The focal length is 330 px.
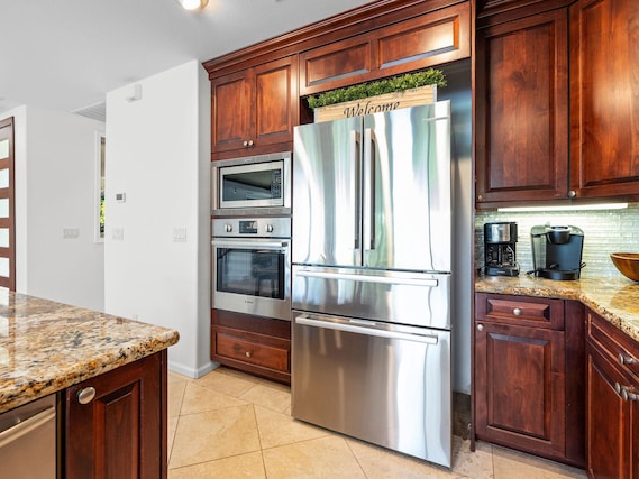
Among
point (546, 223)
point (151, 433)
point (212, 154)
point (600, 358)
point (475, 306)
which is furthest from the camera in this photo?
point (212, 154)

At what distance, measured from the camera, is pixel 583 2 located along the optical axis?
1676 mm

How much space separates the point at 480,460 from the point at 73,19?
11.5 ft

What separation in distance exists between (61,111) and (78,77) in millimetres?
1217

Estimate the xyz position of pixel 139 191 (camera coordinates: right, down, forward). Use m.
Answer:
(-1.61, -0.43, 2.93)

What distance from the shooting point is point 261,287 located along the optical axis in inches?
95.5

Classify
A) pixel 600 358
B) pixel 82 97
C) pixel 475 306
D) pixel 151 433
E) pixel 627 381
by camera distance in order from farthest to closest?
pixel 82 97 > pixel 475 306 > pixel 600 358 > pixel 627 381 > pixel 151 433

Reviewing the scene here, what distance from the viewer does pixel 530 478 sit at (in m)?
1.58

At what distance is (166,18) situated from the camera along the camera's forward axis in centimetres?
207

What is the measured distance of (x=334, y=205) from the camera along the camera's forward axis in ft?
6.15

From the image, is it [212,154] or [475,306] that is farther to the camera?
[212,154]

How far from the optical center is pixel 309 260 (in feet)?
6.44

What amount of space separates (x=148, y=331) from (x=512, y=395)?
1.71 metres

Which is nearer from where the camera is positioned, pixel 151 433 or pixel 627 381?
pixel 151 433

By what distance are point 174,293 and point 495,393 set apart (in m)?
2.36

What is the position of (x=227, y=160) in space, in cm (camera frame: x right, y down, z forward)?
(-72, -62, 257)

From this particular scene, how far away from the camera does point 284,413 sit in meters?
2.13

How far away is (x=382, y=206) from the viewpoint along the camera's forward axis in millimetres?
1751

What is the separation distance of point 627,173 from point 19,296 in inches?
106

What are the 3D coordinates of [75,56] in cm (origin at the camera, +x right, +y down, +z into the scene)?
(-189, -142, 254)

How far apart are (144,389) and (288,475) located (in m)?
1.11

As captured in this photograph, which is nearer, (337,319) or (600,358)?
(600,358)

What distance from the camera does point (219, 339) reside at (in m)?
2.65
